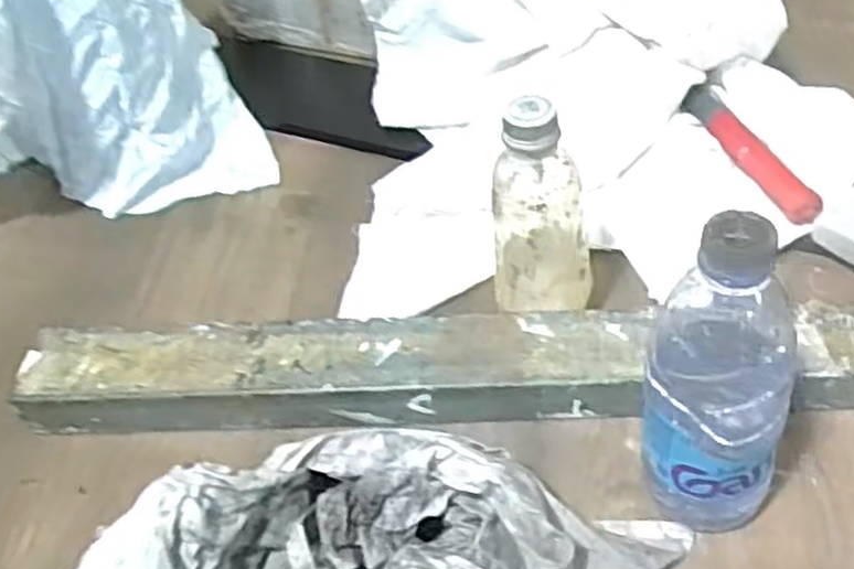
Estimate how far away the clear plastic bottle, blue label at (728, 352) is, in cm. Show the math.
Endpoints: (738, 210), (703, 531)
True span ≈ 15.2 cm
Span in pixels = √((738 − 703)² + (531 − 210)²) = 323 px
Focal length ≈ 860 px
Depth = focal length × true span / span in pixels = 860 × 15.2 / 323 = 40.5 cm
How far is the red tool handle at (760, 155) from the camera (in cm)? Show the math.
Endpoints: (688, 91), (815, 219)
True span ≈ 13.2 cm
Span in pixels = √((815 − 688)² + (219 − 91)²) = 180 px
Depth = focal length × true span / span in pixels = 860 × 13.2 / 180 = 63.1 cm
